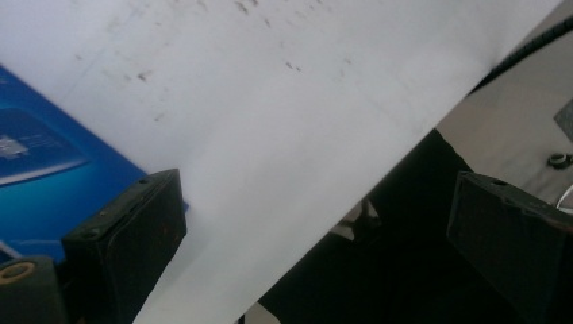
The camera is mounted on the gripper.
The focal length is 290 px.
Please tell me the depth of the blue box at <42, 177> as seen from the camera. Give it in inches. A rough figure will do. 7
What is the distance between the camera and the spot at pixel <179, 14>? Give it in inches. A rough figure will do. 11
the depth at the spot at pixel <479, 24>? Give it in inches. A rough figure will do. 12
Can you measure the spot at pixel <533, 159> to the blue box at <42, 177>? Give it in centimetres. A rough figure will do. 131
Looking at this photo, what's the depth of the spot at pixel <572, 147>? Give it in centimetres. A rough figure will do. 103
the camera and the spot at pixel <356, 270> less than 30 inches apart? Yes.
